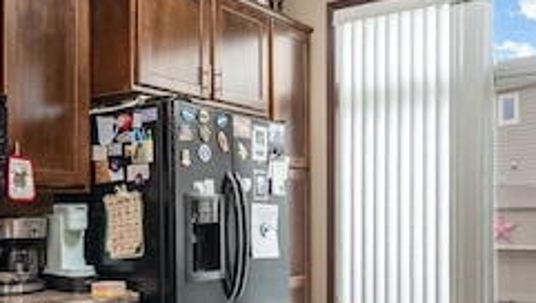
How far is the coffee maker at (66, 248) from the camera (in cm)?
282.2
